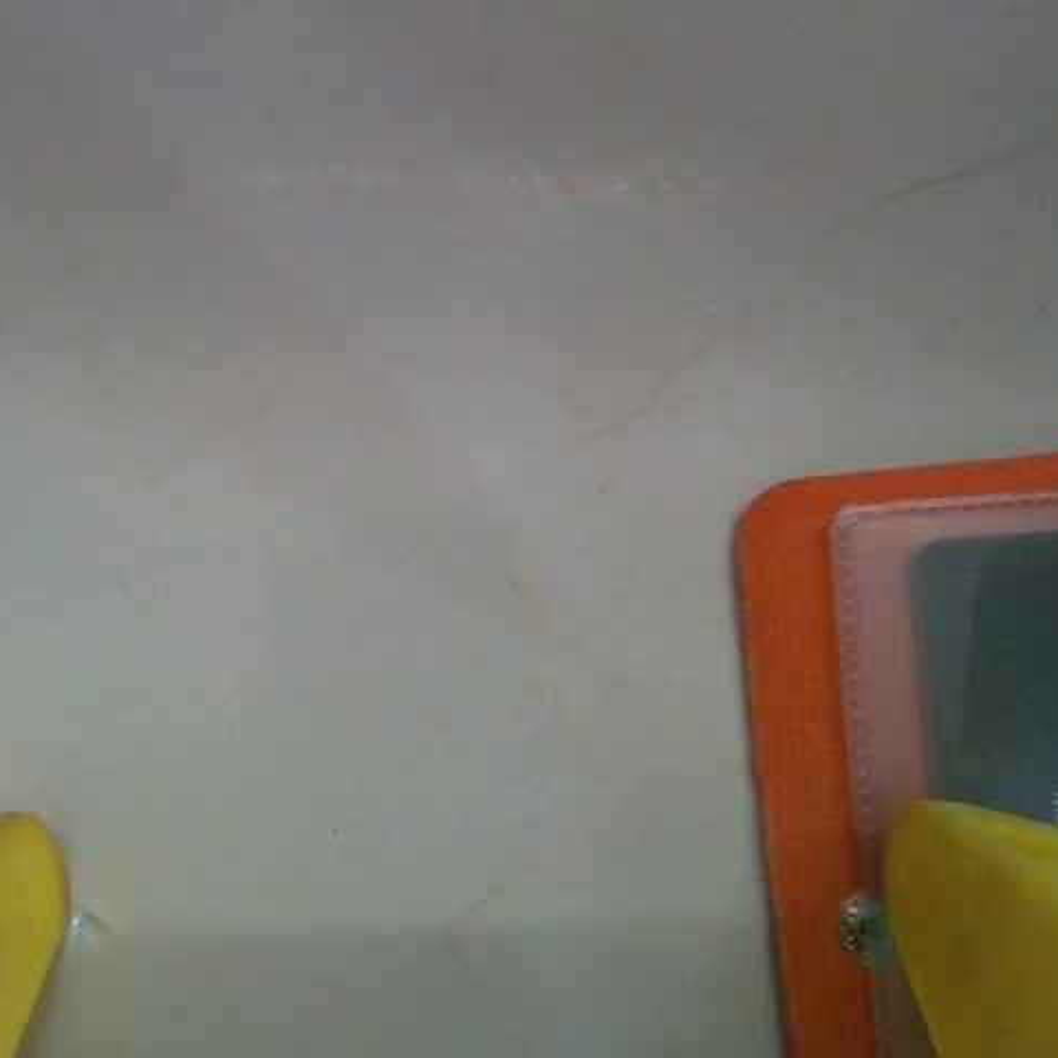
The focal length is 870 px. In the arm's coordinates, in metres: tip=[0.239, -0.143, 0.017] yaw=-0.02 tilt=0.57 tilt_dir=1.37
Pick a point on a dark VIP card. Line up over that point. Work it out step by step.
Dark VIP card: pixel (1037, 622)
Spot straight below the gripper: (463, 841)
Offset right in the picture ~ 0.066 m
Offset up in the picture ~ 0.024 m
Picture right, in the arm's axes = (cos(yaw), sin(yaw)) = (cos(-0.02), sin(-0.02)) = (1.000, -0.020)
Picture up, in the arm's axes = (-sin(yaw), cos(yaw)) = (0.020, 1.000)
Move = offset right * picture right + offset up * picture up = 0.066 * (1.000, -0.020) + 0.024 * (0.020, 1.000) = (0.066, 0.023) m
New position = tip + move = (0.239, -0.143) + (0.066, 0.023) = (0.305, -0.120) m
Length of the move = sqrt(0.066**2 + 0.023**2) = 0.070 m
Lined up before the move (within 0.02 m)? 0.070 >= 0.02, so no
